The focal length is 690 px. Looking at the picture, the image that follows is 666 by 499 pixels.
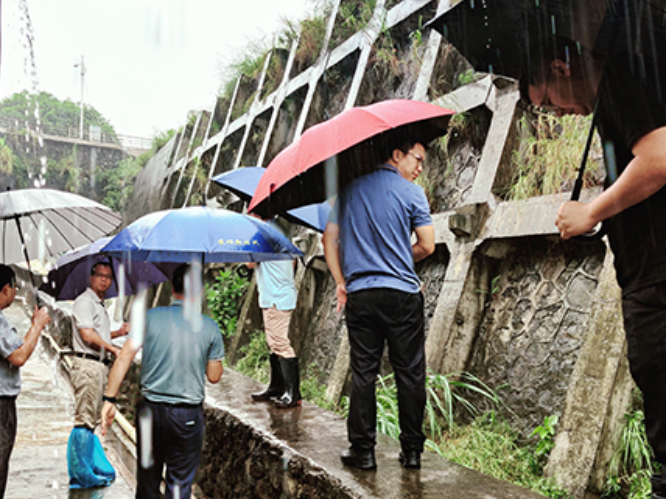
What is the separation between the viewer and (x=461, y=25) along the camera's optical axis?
7.61 ft

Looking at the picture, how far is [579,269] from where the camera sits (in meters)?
4.60

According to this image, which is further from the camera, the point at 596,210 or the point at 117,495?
the point at 117,495

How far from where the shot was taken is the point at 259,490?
4.10m

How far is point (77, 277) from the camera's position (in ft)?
19.7

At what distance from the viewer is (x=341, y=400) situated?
6.09m

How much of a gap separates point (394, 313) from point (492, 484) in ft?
2.94

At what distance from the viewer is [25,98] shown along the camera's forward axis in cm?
5367

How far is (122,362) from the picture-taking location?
4248 millimetres

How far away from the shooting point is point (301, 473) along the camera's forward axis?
3439 millimetres

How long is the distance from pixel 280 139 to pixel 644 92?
9.39 m

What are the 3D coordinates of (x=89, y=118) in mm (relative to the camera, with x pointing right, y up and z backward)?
(-18823, 10062, -53596)

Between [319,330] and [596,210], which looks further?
[319,330]

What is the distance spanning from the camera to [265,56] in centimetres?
1335

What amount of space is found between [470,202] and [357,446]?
105 inches

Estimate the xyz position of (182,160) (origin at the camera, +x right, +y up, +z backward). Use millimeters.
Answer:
(-3986, 2341, -18376)

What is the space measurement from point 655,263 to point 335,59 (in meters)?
8.09

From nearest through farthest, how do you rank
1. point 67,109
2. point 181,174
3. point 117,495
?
point 117,495 < point 181,174 < point 67,109

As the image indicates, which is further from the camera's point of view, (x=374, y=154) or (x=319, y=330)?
(x=319, y=330)

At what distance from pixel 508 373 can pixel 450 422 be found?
552mm

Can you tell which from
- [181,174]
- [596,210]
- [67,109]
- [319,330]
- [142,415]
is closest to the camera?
[596,210]

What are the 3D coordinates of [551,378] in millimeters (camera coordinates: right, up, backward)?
(1443, -855, -4536)

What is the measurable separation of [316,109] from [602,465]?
6.98 metres
